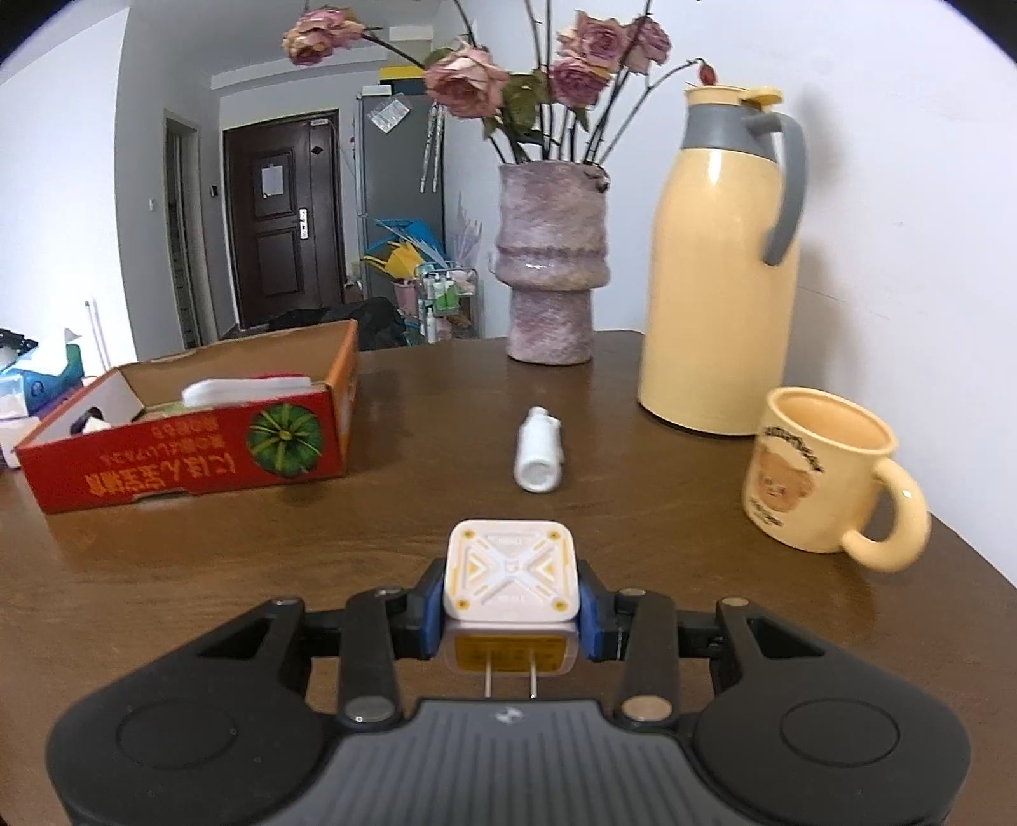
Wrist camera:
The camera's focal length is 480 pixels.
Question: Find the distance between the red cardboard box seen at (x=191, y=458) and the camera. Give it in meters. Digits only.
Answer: 0.298

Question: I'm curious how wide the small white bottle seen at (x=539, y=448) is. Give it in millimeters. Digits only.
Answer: 34

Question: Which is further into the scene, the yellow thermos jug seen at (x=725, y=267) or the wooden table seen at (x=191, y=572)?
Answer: yellow thermos jug

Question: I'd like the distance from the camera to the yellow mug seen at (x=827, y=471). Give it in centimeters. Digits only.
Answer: 22.9

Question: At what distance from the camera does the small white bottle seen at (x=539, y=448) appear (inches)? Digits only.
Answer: 12.8

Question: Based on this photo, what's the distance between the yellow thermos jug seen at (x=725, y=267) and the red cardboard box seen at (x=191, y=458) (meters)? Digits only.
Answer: 0.441

